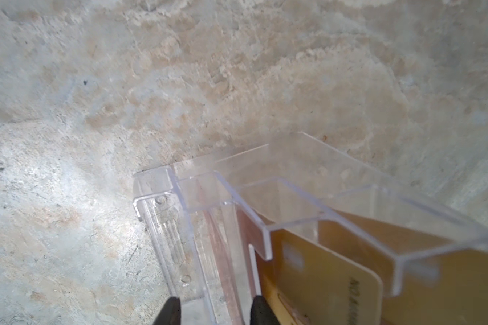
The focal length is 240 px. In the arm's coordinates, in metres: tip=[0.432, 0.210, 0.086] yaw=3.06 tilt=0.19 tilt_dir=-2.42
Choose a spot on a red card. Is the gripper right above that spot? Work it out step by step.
Red card: pixel (223, 258)
Where the gripper would land: (194, 219)
Gap right in the image ≈ 0.021 m
Gap up in the image ≈ -0.030 m
Image right, in the arm's axes = (cos(yaw), sin(yaw)) = (cos(3.06), sin(3.06)) = (-0.997, 0.082)
Image up, in the arm's axes = (-sin(yaw), cos(yaw)) = (-0.082, -0.997)
Move = gap right * image right + gap up * image up = 0.021 * (-0.997, 0.082) + (-0.030) * (-0.082, -0.997) = (-0.018, 0.032) m
Target = tip + move = (0.432, 0.210) + (-0.018, 0.032) = (0.414, 0.242) m
Distance to move = sqrt((-0.018)^2 + 0.032^2) = 0.037 m
Lined up (within 0.02 m)? 0.037 >= 0.02, so no
